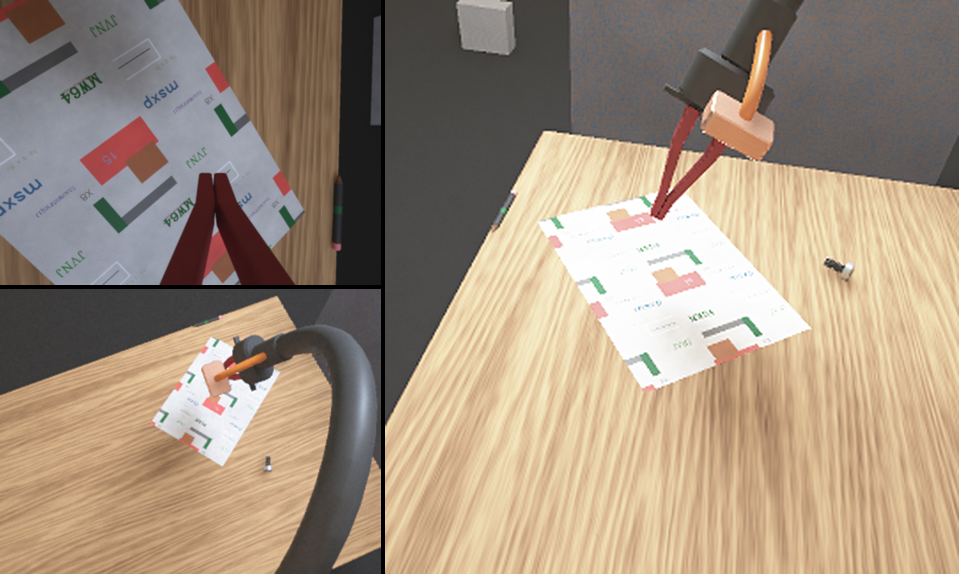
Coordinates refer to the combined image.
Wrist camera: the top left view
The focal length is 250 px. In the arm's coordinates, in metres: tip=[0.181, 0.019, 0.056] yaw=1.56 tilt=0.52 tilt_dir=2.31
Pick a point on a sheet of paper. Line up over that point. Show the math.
Sheet of paper: pixel (121, 141)
Where the gripper would land: (169, 165)
Gap right in the picture: about -0.039 m
Gap up in the picture: about 0.022 m
Picture right, in the arm's axes = (cos(yaw), sin(yaw)) = (cos(1.56), sin(1.56)) = (0.011, 1.000)
Picture up, in the arm's axes = (-sin(yaw), cos(yaw)) = (-1.000, 0.011)
Move = gap right * picture right + gap up * picture up = -0.039 * (0.011, 1.000) + 0.022 * (-1.000, 0.011) = (-0.022, -0.039) m
New position = tip + move = (0.181, 0.019) + (-0.022, -0.039) = (0.159, -0.020) m
Length of the move = sqrt((-0.022)^2 + (-0.039)^2) = 0.045 m
Lined up to begin with (within 0.02 m)? 0.045 >= 0.02, so no
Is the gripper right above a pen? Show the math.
Pen: pixel (337, 213)
Where the gripper would land: (169, 165)
Gap right in the picture: about 0.196 m
Gap up in the picture: about -0.064 m
Picture right, in the arm's axes = (cos(yaw), sin(yaw)) = (cos(1.56), sin(1.56)) = (0.011, 1.000)
Picture up, in the arm's axes = (-sin(yaw), cos(yaw)) = (-1.000, 0.011)
Move = gap right * picture right + gap up * picture up = 0.196 * (0.011, 1.000) + (-0.064) * (-1.000, 0.011) = (0.066, 0.195) m
New position = tip + move = (0.181, 0.019) + (0.066, 0.195) = (0.247, 0.214) m
Length of the move = sqrt(0.066^2 + 0.195^2) = 0.206 m
Lined up (within 0.02 m)? 0.206 >= 0.02, so no
